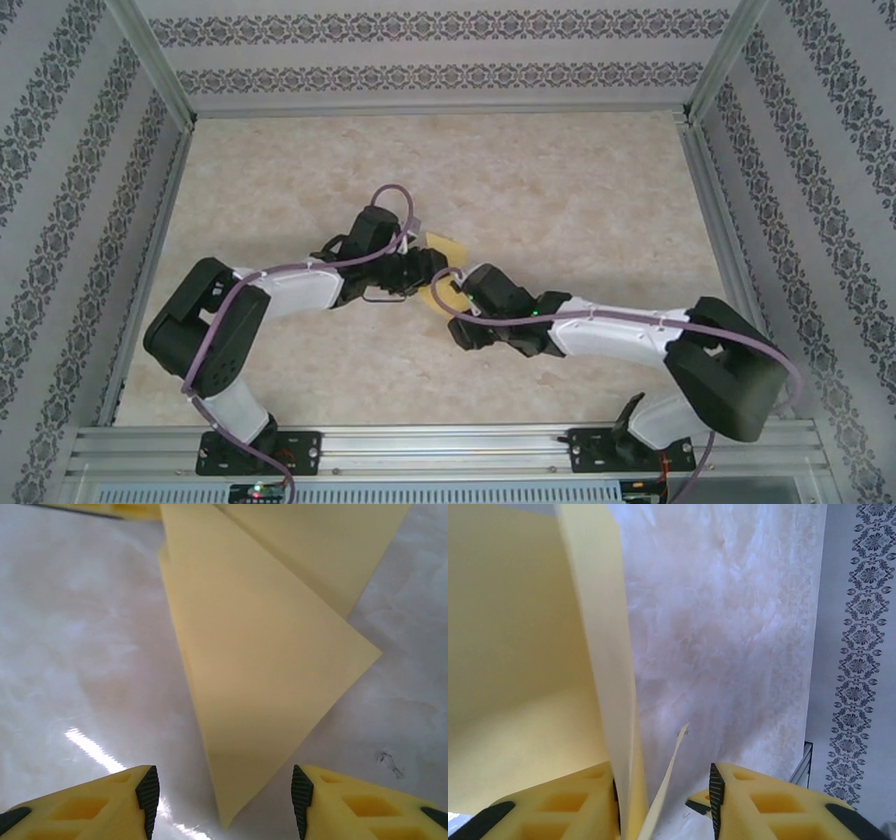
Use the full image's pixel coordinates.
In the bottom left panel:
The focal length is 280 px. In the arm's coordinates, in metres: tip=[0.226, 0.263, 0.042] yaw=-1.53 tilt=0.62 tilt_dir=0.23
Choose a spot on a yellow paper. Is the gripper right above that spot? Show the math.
Yellow paper: pixel (266, 658)
Spot straight below the gripper: (234, 765)
Error right in the image: about 0.016 m
Error up in the image: about 0.047 m
Image right, in the arm's axes = (cos(yaw), sin(yaw)) = (cos(-1.53), sin(-1.53)) = (0.041, -0.999)
Image up, in the arm's axes = (-sin(yaw), cos(yaw)) = (0.999, 0.041)
Move = error right * image right + error up * image up = 0.016 * (0.041, -0.999) + 0.047 * (0.999, 0.041) = (0.048, -0.014) m
Goal = tip + move = (0.226, 0.263) + (0.048, -0.014) = (0.274, 0.249) m
Distance to move = sqrt(0.048^2 + (-0.014)^2) = 0.050 m
Lined up (within 0.02 m)? 0.050 >= 0.02, so no
